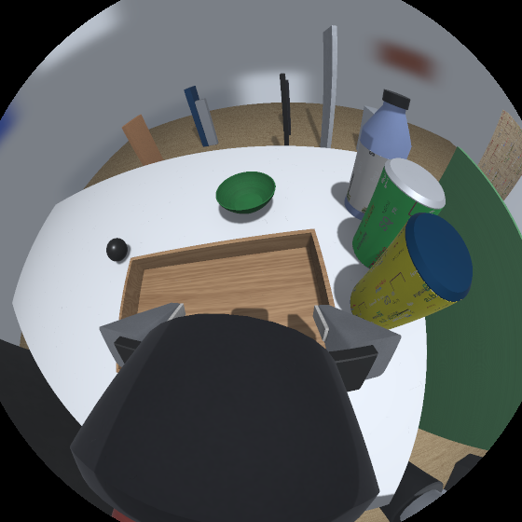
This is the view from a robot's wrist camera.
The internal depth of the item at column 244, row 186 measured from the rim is 2.8 centimeters.
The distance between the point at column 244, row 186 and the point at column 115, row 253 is 23.4 centimeters.
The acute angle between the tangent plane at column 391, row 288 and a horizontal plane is 90°.
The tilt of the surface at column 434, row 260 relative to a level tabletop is 0°.
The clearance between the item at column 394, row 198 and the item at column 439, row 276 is 0.8 centimeters.
